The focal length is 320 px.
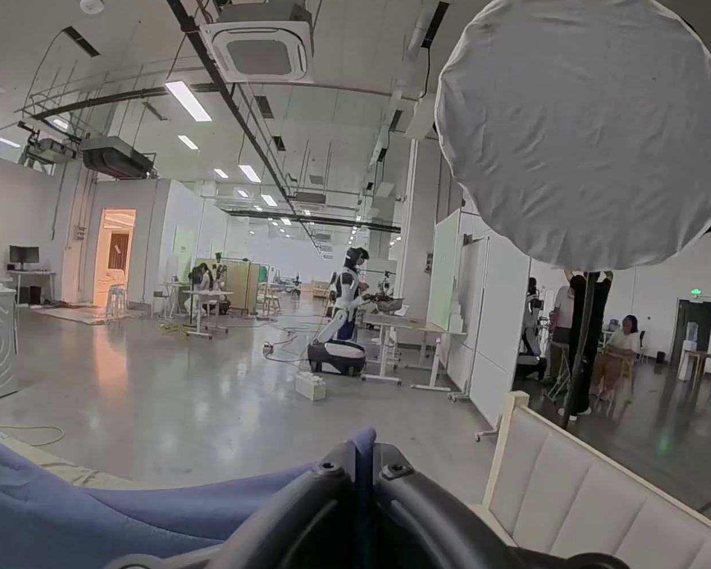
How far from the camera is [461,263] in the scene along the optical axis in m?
3.998

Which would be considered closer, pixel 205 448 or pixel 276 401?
pixel 205 448

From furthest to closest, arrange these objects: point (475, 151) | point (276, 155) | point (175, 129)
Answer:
point (276, 155) → point (175, 129) → point (475, 151)

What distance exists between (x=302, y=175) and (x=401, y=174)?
2.470 m

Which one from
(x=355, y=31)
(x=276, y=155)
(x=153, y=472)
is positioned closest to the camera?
(x=153, y=472)

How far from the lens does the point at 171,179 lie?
20.166 feet

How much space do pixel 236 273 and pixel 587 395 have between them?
6434 mm

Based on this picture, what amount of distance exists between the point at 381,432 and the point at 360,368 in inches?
57.92

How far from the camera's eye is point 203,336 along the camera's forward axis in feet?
16.131

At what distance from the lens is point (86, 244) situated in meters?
5.705

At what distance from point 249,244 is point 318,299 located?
1978mm

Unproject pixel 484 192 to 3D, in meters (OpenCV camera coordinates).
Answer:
(0.378, -0.277, 0.887)

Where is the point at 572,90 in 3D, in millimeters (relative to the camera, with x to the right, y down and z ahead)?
(500, -469, 563)

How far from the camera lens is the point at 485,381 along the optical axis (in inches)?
109.61

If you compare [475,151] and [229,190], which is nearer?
[475,151]

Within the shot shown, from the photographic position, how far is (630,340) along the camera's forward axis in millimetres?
3249

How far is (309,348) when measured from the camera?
3874 millimetres

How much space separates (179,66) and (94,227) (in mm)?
4310

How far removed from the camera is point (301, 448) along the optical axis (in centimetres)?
197.7

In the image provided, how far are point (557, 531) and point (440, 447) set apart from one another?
5.935ft

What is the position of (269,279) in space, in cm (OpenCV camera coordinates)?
(-181.2, -12.8, 665.8)

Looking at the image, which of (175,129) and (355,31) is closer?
(355,31)

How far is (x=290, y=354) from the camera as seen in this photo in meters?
4.575
